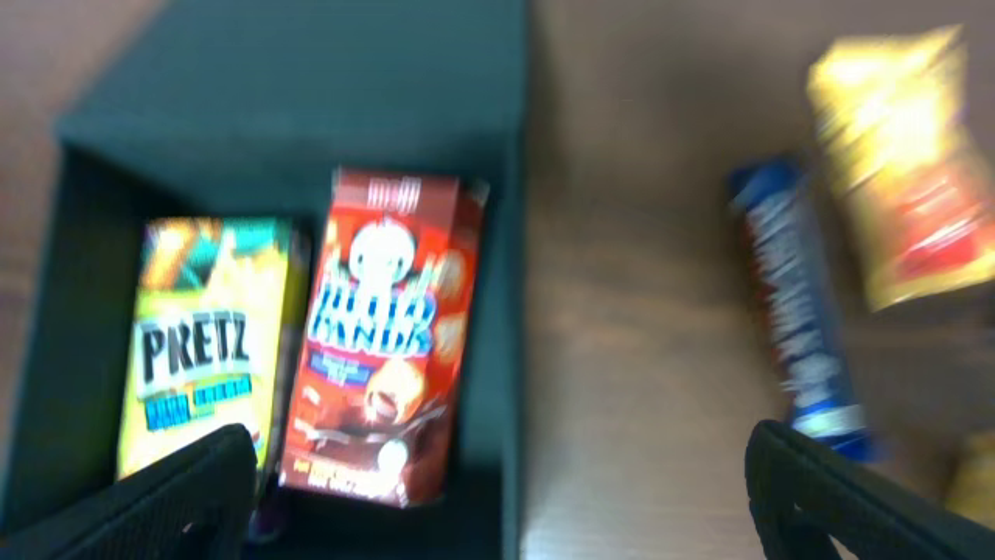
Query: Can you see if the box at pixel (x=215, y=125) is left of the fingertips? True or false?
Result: true
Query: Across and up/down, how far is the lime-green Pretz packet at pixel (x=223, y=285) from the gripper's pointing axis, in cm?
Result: left by 13.3, then down by 3.4
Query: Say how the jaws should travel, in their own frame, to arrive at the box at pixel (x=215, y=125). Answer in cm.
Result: left by 11.5, then up by 4.3, then forward by 14.0
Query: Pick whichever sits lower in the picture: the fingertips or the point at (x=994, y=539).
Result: the point at (x=994, y=539)
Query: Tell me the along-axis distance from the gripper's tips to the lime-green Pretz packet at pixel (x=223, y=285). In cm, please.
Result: 14.9
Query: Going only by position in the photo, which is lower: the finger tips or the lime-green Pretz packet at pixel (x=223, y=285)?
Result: the finger tips
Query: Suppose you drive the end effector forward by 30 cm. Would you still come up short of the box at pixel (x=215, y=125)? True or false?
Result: false
